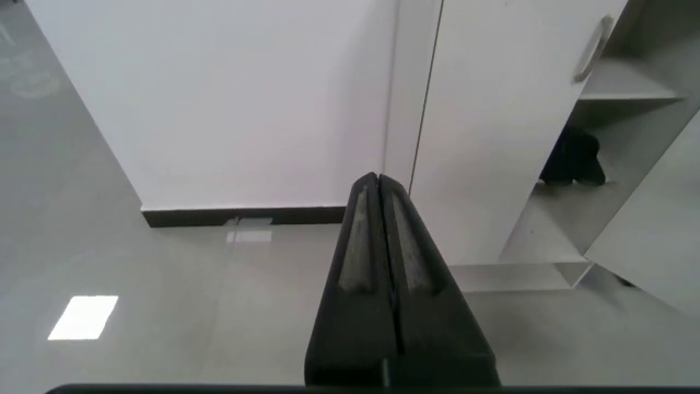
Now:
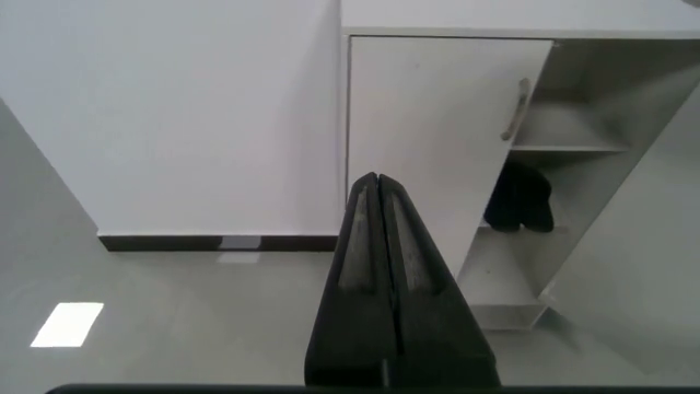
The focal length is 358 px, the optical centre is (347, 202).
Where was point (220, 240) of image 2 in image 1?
[264, 213]
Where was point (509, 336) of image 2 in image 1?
[553, 296]
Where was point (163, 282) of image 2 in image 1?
[209, 255]
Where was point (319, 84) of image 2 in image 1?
[377, 46]
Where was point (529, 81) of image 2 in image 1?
[611, 20]
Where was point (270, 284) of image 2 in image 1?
[315, 254]
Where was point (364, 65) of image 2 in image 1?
[465, 0]
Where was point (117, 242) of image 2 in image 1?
[160, 217]
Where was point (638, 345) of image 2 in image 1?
[691, 292]
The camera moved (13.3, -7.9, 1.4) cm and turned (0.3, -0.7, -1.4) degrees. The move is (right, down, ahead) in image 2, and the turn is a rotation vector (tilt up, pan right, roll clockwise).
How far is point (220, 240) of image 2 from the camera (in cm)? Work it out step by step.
Same point in image 1: (264, 213)
Lens distortion: small
With the camera's turn undone = (264, 213) rotated by (-0.3, 0.7, 1.4) degrees = (268, 213)
Disparity in x = 268 - 220 = 48 px
Pixels from centre = 268 - 347 = -79 px
Depth = (focal length × move right - pixels from centre × move ahead) / disparity = (358 × 13.3 - (-79) × 1.4) / 48 = (4761.4 - (-110.6)) / 48 = 4872 / 48 = 101.5 cm
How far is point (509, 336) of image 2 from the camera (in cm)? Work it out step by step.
Same point in image 1: (553, 296)
Lens distortion: small
With the camera's turn undone = (553, 296) rotated by (-0.3, 0.7, 1.4) degrees = (557, 304)
Disparity in x = 557 - 509 = 48 px
Pixels from centre = 557 - 347 = 210 px
Depth = (focal length × move right - pixels from centre × move ahead) / disparity = (358 × 13.3 - 210 × 1.4) / 48 = (4761.4 - 294) / 48 = 4467.4 / 48 = 93.1 cm
